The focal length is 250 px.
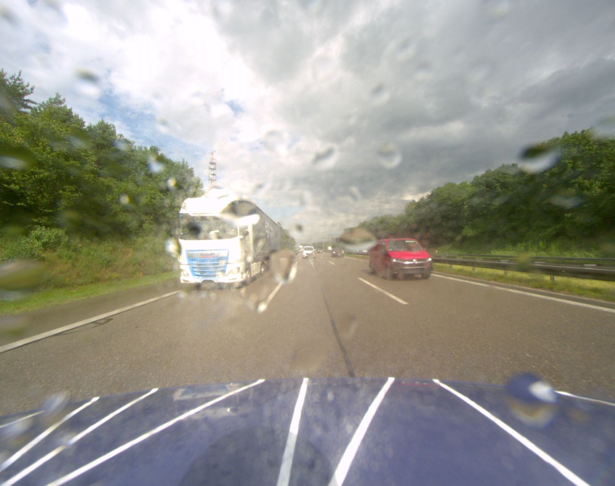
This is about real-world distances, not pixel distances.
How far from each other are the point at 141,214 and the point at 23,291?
57.0ft

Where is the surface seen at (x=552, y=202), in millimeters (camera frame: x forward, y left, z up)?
(40426, -38893, 6382)

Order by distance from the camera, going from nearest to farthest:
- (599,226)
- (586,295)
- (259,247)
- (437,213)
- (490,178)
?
(586,295) → (259,247) → (599,226) → (490,178) → (437,213)

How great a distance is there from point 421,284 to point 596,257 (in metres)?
31.8

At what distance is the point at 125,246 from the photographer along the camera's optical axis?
63.3ft

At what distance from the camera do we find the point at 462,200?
58316mm

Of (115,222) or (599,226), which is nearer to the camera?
(115,222)

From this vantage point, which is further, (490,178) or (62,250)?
(490,178)

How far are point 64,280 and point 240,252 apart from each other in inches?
366

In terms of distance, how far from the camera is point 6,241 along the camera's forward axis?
12.5 metres

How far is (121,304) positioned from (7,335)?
10.1ft

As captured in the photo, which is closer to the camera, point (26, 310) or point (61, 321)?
point (61, 321)

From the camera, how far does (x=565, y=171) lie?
112 feet

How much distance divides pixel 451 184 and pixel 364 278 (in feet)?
230

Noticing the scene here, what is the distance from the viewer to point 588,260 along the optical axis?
25.4m

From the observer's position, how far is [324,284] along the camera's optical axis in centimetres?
1110

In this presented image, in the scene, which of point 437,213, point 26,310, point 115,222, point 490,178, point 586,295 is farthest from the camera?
point 437,213

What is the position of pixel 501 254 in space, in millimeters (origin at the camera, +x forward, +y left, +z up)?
(36590, -28133, -1721)

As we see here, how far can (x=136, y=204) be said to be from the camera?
25.7 metres

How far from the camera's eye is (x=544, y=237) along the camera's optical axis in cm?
3708

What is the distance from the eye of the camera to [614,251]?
87.3ft

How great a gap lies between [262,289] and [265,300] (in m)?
2.23

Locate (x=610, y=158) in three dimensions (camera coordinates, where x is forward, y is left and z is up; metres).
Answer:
(32.44, -38.29, 10.56)
